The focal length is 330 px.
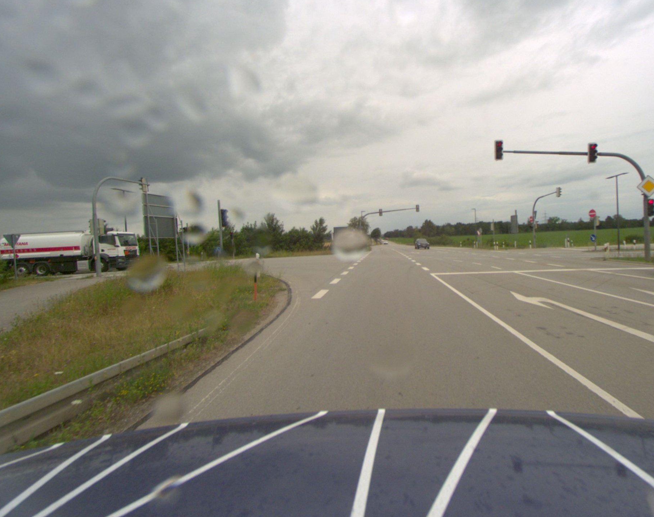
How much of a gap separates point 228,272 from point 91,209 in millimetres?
12230

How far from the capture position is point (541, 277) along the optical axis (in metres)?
11.7

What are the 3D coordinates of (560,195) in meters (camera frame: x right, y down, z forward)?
(25.13, -6.67, 31.29)

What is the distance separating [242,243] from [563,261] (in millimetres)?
39535

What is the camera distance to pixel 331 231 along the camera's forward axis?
57906 mm

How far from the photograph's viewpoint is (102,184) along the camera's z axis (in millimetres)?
21681

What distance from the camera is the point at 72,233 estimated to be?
2771 cm

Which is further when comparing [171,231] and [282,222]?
[282,222]

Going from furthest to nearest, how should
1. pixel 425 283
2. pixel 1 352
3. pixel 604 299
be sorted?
pixel 425 283
pixel 604 299
pixel 1 352

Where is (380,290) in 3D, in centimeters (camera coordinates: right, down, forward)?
(184, 104, 1071)

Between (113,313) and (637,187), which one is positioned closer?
(113,313)

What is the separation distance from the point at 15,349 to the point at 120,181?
19460 mm

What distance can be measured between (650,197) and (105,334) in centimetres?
2240

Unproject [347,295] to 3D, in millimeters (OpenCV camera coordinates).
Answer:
(695, 1101, 9915)

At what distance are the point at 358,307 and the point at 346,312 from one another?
21.5 inches

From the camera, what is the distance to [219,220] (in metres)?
18.1

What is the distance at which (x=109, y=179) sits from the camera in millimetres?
22222

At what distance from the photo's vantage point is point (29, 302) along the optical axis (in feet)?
43.3

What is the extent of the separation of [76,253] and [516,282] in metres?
29.5

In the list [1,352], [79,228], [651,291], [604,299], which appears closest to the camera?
[1,352]

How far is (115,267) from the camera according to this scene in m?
27.2

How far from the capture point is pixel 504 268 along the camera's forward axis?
50.1 ft

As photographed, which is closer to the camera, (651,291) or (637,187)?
(651,291)
